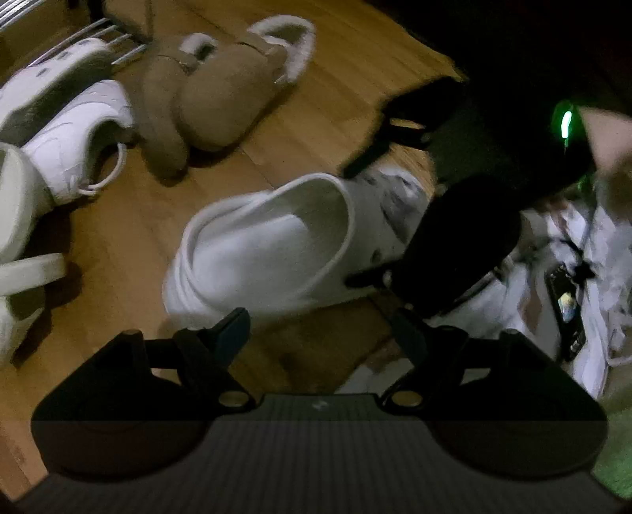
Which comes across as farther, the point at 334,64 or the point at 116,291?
the point at 334,64

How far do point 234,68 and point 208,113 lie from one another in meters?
0.059

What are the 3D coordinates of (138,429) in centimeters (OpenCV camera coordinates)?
(-3.8, 3.9, 4.6)

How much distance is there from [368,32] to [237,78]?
50.2cm

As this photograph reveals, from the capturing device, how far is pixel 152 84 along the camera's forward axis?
245mm

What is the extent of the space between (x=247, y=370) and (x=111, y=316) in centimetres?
15.5

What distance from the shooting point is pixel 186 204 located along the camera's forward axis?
0.313 meters

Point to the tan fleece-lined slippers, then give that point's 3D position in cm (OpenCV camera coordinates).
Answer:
(212, 91), at (-10.6, -15.8, 25.7)

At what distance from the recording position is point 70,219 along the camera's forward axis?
26.7 cm

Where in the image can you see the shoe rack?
(100, 33)

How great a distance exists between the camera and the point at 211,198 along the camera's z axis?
32.2 centimetres

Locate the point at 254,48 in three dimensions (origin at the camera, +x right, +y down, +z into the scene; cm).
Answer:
(-7.1, -22.5, 27.3)

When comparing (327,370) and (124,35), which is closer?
(327,370)

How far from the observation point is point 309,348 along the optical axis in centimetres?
28.4

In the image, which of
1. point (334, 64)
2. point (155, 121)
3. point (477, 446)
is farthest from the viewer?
point (334, 64)

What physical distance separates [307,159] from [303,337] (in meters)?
0.221

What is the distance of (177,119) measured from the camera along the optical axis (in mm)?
254

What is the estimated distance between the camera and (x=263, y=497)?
1.36 inches

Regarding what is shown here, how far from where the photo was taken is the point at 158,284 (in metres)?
0.273
